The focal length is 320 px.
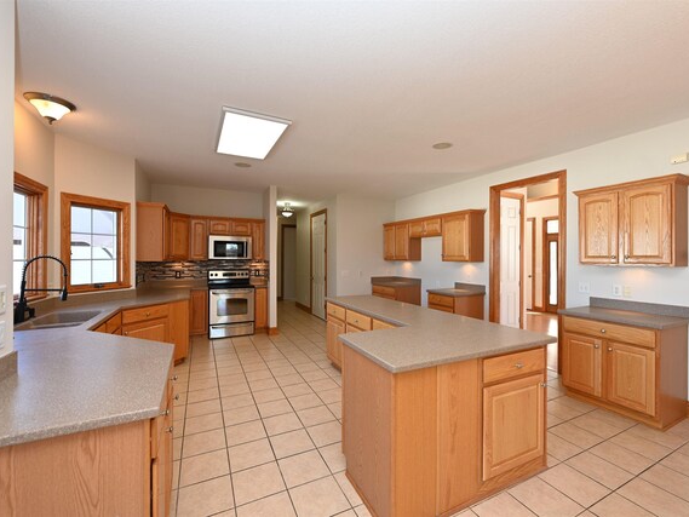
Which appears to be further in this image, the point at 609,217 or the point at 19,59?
the point at 609,217

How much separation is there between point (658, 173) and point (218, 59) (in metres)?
3.87

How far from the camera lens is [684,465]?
208cm

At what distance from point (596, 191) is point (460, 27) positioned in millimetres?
2432

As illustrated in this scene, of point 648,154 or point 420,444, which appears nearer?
point 420,444

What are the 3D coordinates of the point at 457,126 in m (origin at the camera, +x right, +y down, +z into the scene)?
(1.06, -1.24, 2.98)

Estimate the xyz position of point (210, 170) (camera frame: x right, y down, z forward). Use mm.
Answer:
(-1925, -1274, 4669)

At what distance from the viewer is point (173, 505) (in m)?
1.82

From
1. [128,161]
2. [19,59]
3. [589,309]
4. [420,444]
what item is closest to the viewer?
[420,444]

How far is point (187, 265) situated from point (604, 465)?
6.13 meters

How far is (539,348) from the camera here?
76.8 inches

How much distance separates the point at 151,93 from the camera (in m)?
2.48

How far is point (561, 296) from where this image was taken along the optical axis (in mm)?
3754

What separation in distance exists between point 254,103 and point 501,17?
1.80 meters

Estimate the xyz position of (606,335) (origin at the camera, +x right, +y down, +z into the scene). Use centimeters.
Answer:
(235, 69, 281)

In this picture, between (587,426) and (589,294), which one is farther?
(589,294)

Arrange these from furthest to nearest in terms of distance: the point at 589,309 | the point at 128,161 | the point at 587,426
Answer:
the point at 128,161 → the point at 589,309 → the point at 587,426

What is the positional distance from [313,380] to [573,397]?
2667 millimetres

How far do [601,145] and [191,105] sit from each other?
4.05 m

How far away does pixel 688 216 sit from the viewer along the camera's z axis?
2751mm

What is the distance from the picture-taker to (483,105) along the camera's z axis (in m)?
2.56

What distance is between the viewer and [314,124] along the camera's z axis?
2972 millimetres

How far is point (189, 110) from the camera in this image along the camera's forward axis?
274 cm
